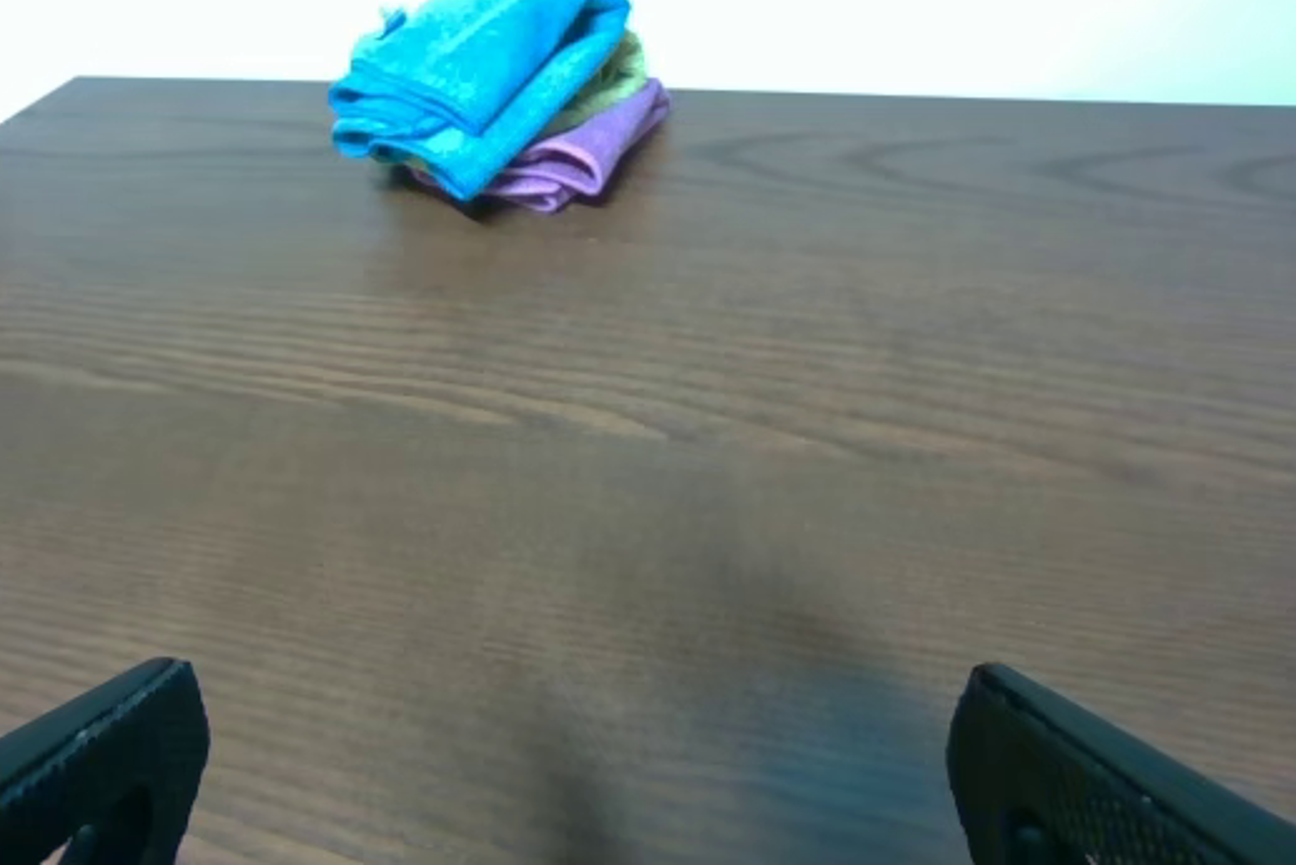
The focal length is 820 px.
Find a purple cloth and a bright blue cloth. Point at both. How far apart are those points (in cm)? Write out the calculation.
Purple cloth: at (560, 166), depth ≈ 44.2 cm
Bright blue cloth: at (467, 73), depth ≈ 39.9 cm
Difference across the image ≈ 5.6 cm
Depth difference = 44.2 - 39.9 = 4.3 cm
Straight-line distance = √(difference across the image² + depth difference²) = √(5.6² + 4.3²) = 7.1 cm
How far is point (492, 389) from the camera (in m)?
0.353
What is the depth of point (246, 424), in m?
0.344
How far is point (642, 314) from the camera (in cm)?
38.7
